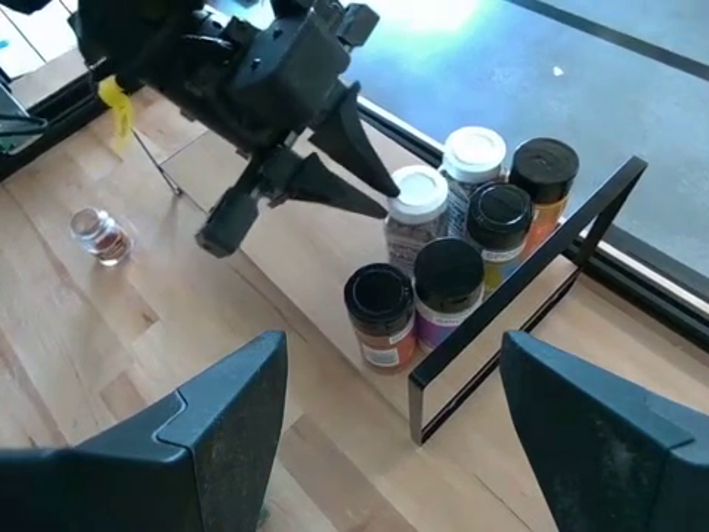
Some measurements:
Input: After applying np.flipud to the image, which would appear lower, the white-lidded jar at (476, 147) or the black-lidded jar at (377, 293)?
Output: the white-lidded jar
Input: If the robot collected items in top-down order as shown in the photo, which of the white-lidded jar at (476, 147) or the black-lidded jar at (377, 293) would be collected later?
Output: the black-lidded jar
